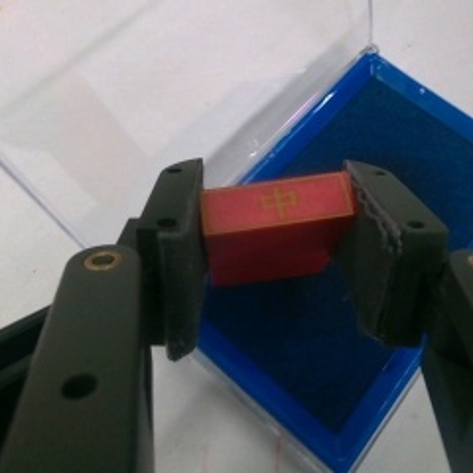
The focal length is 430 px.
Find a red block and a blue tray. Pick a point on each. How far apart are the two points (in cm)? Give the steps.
Red block: at (274, 223), depth ≈ 9.8 cm
Blue tray: at (320, 375), depth ≈ 12.9 cm
Gap in the image plane ≈ 4.8 cm
Depth gap = 12.9 − 9.8 = 3.1 cm
Straight-line distance = √(gap in the image plane² + depth gap²) = √(4.8² + 3.1²) = 5.7 cm
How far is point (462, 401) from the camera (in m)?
0.071
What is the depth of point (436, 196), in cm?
15.3
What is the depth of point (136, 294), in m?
0.069
